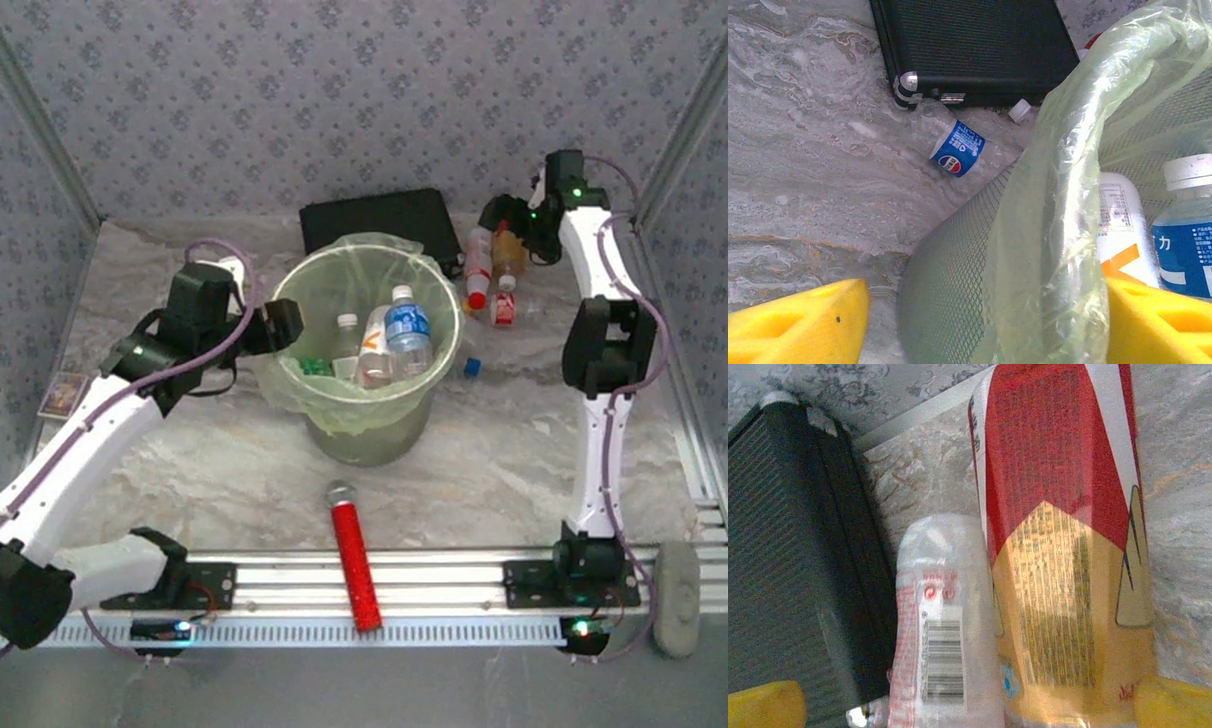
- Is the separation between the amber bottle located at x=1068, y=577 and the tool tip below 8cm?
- yes
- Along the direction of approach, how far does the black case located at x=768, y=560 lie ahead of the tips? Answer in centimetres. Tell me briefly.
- About 11.2cm.
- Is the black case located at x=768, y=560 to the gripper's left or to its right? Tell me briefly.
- Left.
